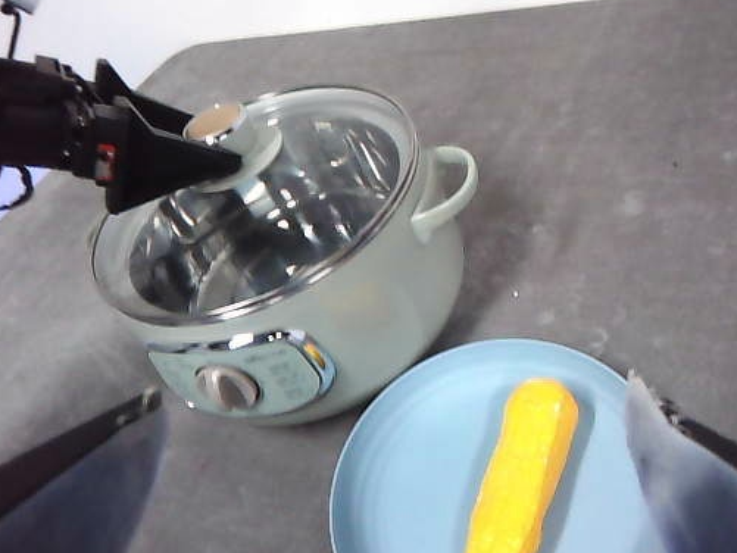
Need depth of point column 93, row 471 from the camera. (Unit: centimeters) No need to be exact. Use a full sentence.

From the viewpoint of this photo, point column 93, row 471 is 10 centimeters away.

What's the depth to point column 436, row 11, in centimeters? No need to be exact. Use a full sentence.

Point column 436, row 11 lies at roughly 85 centimeters from the camera.

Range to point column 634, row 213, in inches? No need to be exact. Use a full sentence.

Point column 634, row 213 has a depth from the camera of 20 inches.

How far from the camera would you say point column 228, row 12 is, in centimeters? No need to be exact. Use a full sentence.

Seen from the camera, point column 228, row 12 lies at a depth of 100 centimeters.

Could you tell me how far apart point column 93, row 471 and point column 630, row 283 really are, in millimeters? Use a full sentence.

The actual distance between point column 93, row 471 and point column 630, row 283 is close to 428 millimeters.

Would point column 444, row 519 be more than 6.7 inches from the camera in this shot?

Yes

